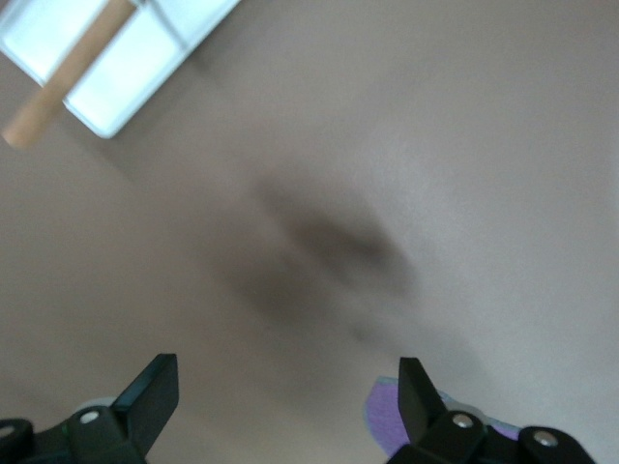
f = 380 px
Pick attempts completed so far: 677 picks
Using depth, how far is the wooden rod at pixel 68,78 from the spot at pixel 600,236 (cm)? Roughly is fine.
52 cm

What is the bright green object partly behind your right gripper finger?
It's purple, not green; I can't tell what it is

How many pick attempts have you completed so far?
677 picks

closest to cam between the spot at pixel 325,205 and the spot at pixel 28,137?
I'd say the spot at pixel 28,137.

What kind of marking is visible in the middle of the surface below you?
A dark, blurry smudge or shadow

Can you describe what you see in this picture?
Two black gripper fingers reach over a plain greyish surface with a dark blurry patch, with a pale translucent object and a wooden rod at the top left and a purple item at the bottom right.

